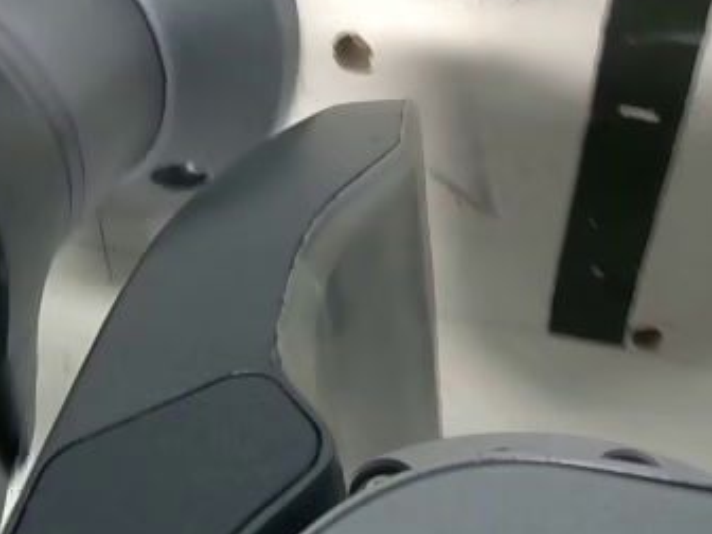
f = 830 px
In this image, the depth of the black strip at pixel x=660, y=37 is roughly 15.7 cm.
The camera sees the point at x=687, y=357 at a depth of 20.9 cm.
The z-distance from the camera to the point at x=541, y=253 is 20.0 cm.
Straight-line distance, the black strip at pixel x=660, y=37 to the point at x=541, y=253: 6.2 cm.
